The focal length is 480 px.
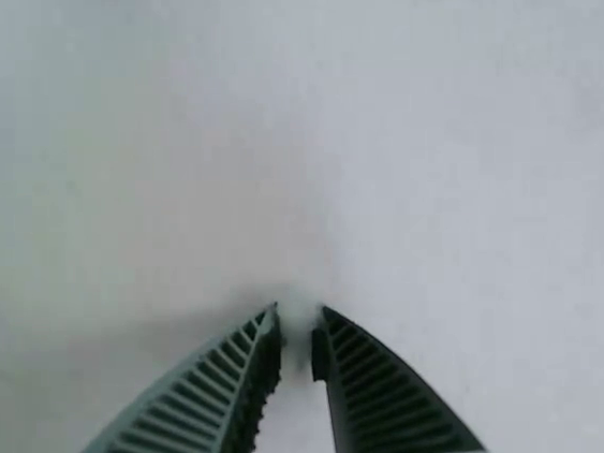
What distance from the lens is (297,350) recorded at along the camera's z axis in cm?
14.5

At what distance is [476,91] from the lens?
160mm

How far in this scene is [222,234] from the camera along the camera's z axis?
15.4cm

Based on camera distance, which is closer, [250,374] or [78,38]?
[250,374]

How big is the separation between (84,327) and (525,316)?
142 millimetres

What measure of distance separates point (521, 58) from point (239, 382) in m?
0.136

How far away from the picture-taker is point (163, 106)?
0.504 ft

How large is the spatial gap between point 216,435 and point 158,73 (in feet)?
0.367

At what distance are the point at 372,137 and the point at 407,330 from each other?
64mm

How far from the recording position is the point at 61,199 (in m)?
0.152

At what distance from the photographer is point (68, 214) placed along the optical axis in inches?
5.97

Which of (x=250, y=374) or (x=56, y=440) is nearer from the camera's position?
(x=250, y=374)

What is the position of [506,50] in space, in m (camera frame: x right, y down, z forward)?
(0.067, -0.058, 0.160)

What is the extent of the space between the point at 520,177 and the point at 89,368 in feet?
0.498

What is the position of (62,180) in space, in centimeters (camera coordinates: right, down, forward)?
(-7.4, -1.4, 15.2)

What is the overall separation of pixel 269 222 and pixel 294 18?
6.5 centimetres

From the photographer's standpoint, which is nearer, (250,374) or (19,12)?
(250,374)

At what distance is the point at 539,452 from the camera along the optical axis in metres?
0.160

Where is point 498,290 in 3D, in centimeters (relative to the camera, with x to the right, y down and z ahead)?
(6.5, 2.1, 16.0)

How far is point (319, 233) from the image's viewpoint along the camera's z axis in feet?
0.513

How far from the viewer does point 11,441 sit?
0.151 metres
